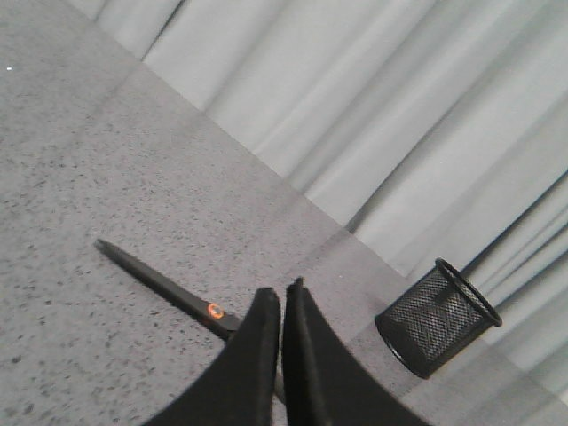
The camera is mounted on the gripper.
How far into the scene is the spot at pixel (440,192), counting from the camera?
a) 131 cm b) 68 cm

b

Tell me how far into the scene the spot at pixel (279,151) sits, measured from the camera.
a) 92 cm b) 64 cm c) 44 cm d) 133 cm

b

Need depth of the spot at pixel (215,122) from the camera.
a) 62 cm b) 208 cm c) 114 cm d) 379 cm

a

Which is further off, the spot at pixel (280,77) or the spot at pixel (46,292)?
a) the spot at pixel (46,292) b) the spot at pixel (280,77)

b

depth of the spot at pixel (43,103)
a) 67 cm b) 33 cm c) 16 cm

b

